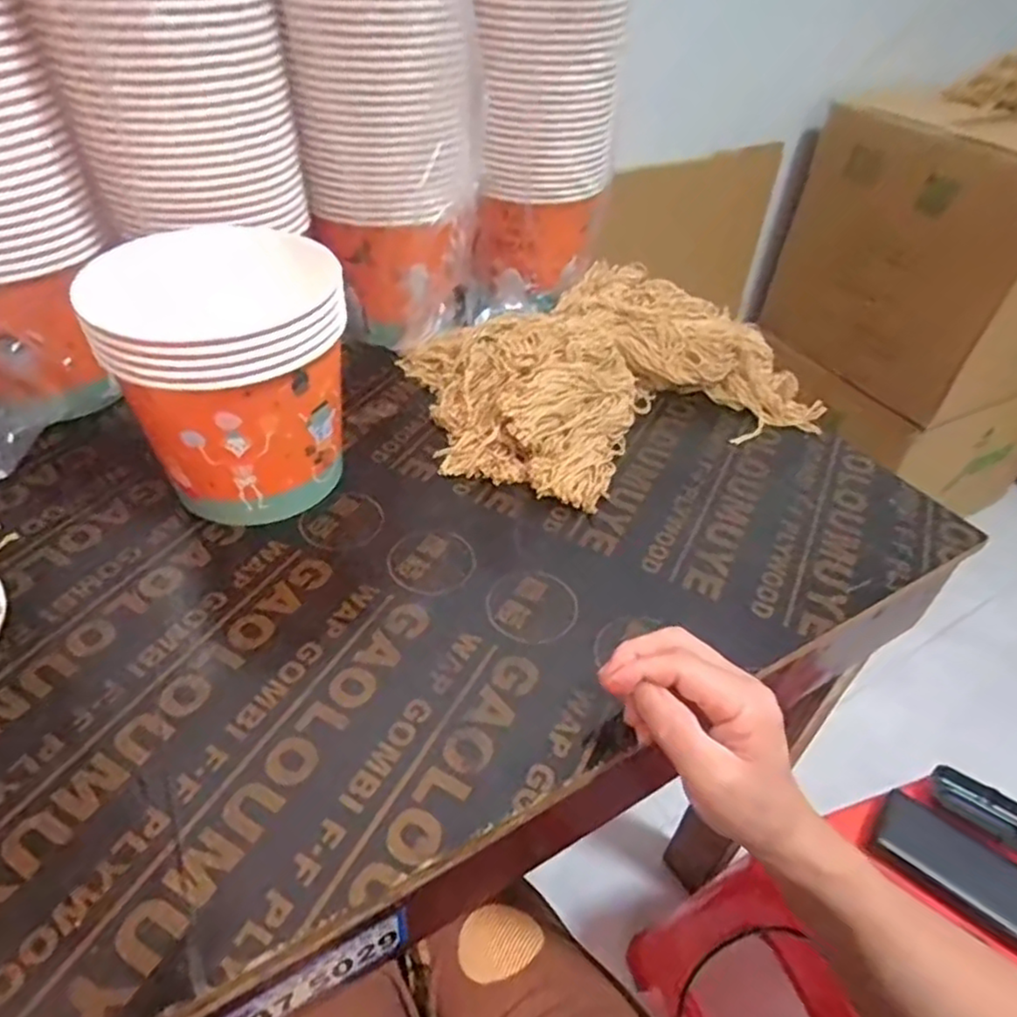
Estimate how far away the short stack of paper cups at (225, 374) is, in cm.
48.8
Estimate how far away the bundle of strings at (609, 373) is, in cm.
63.7
